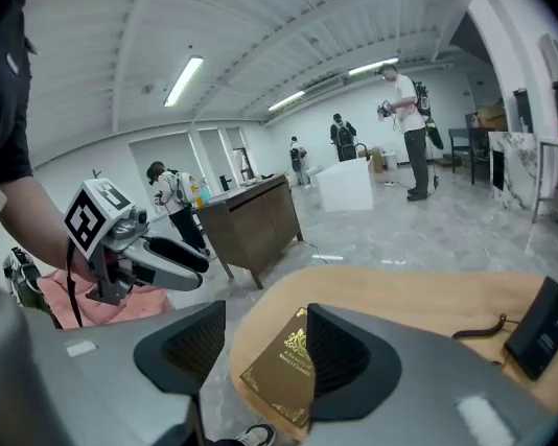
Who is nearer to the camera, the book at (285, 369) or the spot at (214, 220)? book at (285, 369)
